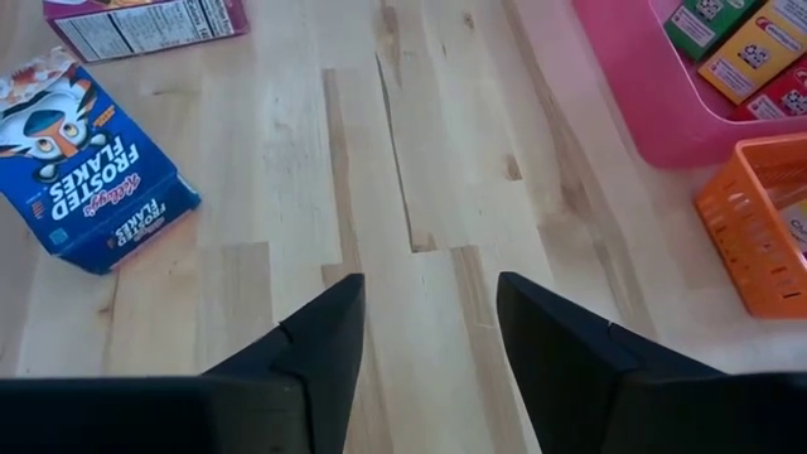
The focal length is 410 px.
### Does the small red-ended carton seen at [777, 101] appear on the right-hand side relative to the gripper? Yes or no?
yes

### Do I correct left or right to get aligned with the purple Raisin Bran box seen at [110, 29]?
left

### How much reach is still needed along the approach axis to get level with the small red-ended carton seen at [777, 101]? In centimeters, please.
about 21.2 cm

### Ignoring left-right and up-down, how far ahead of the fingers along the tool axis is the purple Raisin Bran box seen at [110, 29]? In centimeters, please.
about 21.0 cm

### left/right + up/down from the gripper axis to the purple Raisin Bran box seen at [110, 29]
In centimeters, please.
20.9 cm to the left, 8.2 cm up

